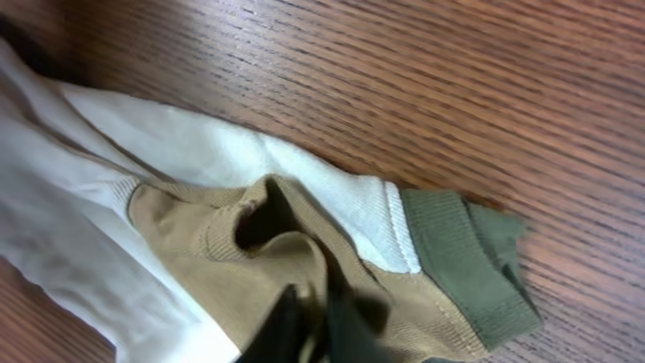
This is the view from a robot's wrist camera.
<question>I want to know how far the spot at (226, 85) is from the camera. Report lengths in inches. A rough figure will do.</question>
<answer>Maybe 4 in.</answer>
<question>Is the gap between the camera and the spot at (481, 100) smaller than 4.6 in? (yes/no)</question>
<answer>Yes.</answer>
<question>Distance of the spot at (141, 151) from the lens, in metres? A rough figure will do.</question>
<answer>0.11 m, roughly.</answer>
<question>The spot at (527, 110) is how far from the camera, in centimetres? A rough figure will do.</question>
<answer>That's 9 cm.</answer>
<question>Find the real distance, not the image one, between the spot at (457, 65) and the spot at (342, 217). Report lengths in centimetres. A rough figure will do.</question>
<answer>It's about 5 cm.</answer>
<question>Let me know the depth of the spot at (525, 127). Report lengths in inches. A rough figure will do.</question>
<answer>Somewhere near 3 in.</answer>
